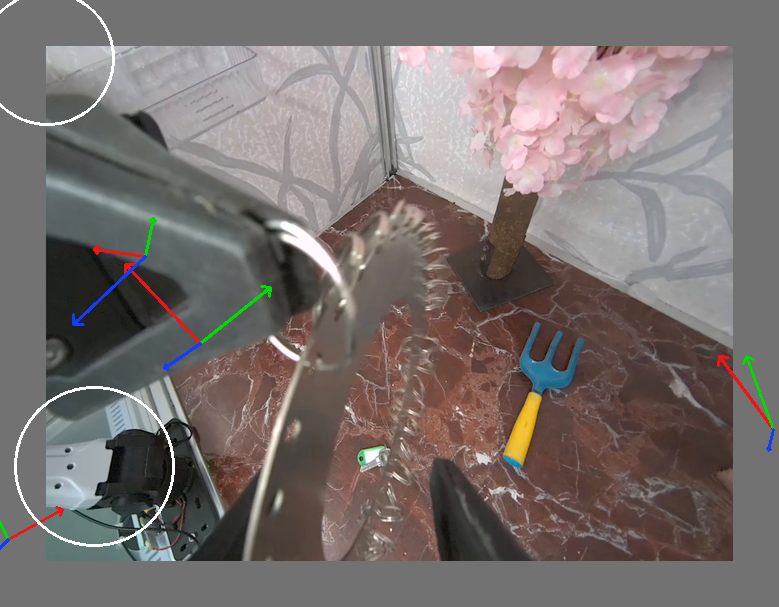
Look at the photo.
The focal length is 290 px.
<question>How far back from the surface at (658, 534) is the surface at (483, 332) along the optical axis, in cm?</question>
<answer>15.1 centimetres</answer>
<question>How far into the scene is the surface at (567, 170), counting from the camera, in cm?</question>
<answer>34.1 centimetres</answer>
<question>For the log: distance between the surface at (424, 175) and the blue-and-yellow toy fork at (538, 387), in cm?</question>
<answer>54.4 centimetres</answer>
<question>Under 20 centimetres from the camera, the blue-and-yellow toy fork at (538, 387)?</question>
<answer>no</answer>
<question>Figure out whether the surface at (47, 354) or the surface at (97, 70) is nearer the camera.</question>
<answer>the surface at (47, 354)</answer>
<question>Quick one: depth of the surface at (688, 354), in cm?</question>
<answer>48.8 centimetres</answer>
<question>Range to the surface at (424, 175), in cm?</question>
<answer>77.1 centimetres</answer>
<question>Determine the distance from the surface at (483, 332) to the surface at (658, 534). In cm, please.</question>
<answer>30.0 centimetres</answer>
